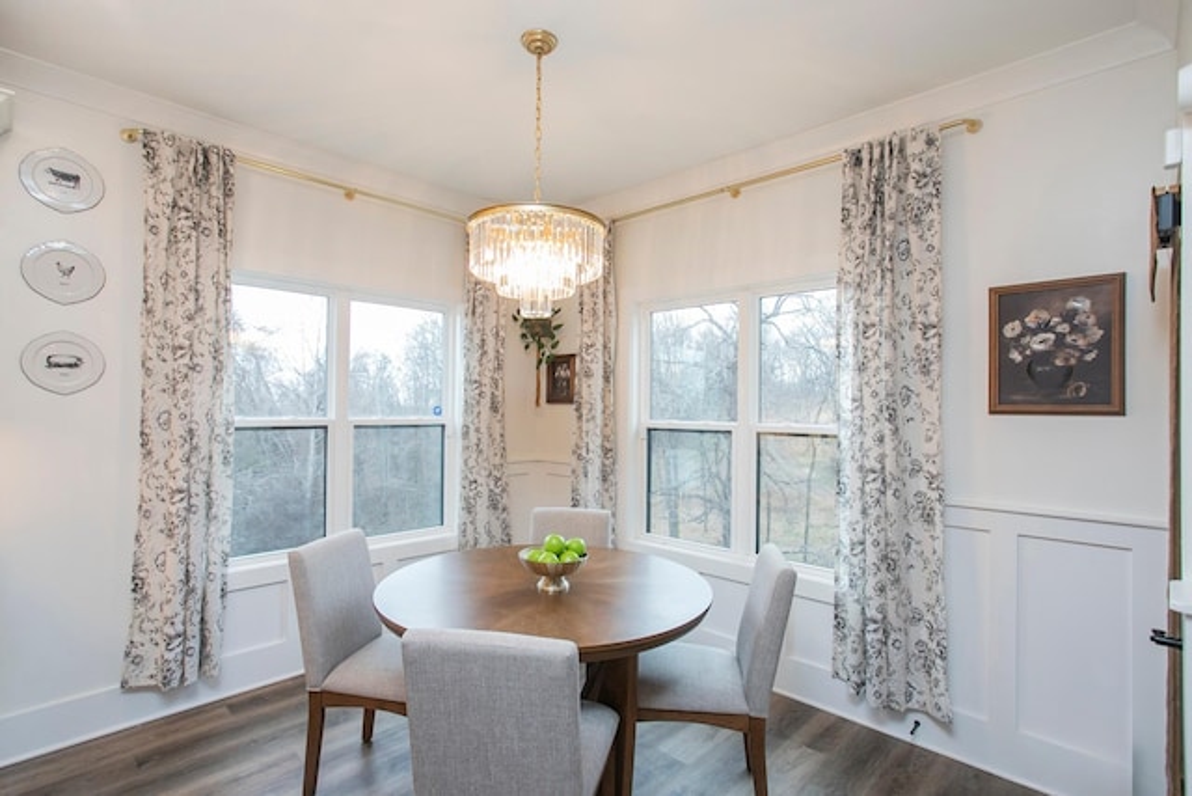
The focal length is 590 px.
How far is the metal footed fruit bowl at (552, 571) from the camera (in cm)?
207.7
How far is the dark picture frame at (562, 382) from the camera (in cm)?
415.2
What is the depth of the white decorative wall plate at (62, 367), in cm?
244.7
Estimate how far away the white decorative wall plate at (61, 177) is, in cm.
244.5
